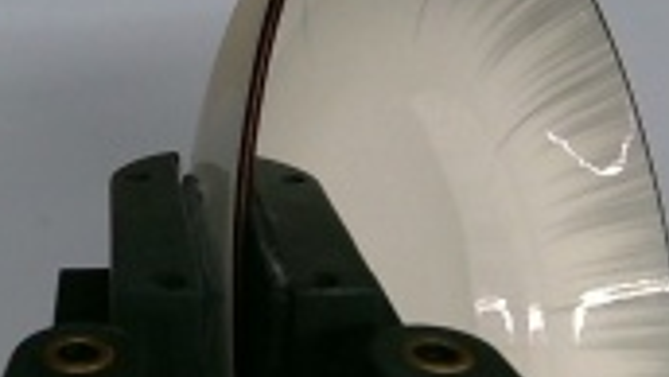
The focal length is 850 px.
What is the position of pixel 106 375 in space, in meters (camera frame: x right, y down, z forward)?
(-0.019, 0.016, 0.069)

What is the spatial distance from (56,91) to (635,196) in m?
0.172

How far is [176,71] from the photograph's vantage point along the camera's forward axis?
0.966ft

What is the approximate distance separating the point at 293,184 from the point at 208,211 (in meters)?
0.012

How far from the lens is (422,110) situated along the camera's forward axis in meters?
0.206

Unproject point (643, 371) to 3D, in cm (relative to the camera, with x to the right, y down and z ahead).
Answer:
(7.0, 4.3, 21.4)

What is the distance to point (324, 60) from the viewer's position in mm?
181

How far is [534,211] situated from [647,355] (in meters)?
0.042

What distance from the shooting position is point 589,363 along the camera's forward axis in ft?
0.709

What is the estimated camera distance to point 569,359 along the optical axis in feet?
0.711

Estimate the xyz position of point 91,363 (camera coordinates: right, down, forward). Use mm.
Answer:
(-21, 15, 70)

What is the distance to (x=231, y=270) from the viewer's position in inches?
3.69

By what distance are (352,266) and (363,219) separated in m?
0.102

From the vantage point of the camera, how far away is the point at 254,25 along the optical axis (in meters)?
0.112

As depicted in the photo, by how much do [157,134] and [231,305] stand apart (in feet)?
0.648

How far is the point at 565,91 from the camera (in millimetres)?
223

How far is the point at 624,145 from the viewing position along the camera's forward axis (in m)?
0.228
